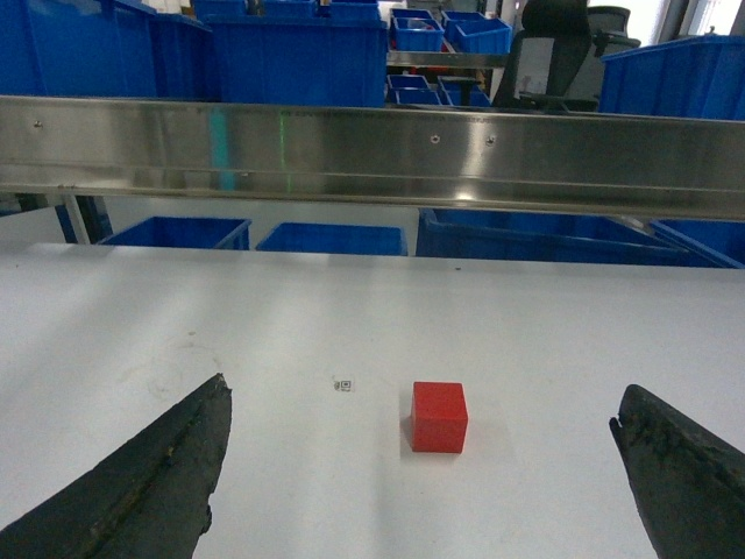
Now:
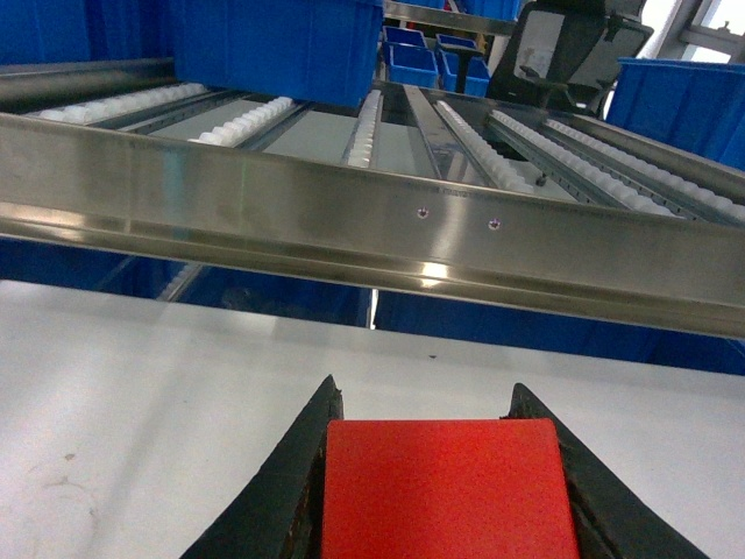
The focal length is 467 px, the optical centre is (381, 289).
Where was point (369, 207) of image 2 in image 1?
[395, 139]
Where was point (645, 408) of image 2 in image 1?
[641, 292]
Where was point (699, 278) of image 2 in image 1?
[661, 168]
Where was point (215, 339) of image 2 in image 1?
[284, 268]
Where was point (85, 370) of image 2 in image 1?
[191, 289]
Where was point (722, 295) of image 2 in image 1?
[684, 181]
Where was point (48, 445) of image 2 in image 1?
[175, 328]
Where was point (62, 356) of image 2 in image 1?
[172, 283]
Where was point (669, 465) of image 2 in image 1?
[663, 323]
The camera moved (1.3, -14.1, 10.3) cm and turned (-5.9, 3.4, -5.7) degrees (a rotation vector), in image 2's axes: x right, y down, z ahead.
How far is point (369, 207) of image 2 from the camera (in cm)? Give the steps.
In image 1: (395, 139)
Lens distortion: small
With the camera's turn undone = (395, 139) rotated by (5.9, -3.4, 5.7) degrees = (385, 85)
Parallax in y = 85 − 207 = -122 px
Pixels from centre = 85 − 289 = -204 px
Depth = (focal length × move down − pixels from centre × move ahead) / parallax = (467 × (-14.1) − (-204) × 10.3) / (-122) = (-6584.7 − (-2101.2)) / (-122) = -4483.5 / (-122) = 36.8 cm
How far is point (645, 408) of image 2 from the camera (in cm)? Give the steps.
In image 1: (641, 292)
Lens distortion: small
With the camera's turn undone = (641, 292) rotated by (5.9, -3.4, 5.7) degrees = (607, 268)
Parallax in y = 268 − 408 = -140 px
Pixels from centre = 268 − 289 = -21 px
Depth = (focal length × move down − pixels from centre × move ahead) / parallax = (467 × (-14.1) − (-21) × 10.3) / (-140) = (-6584.7 − (-216.3)) / (-140) = -6368.4 / (-140) = 45.5 cm
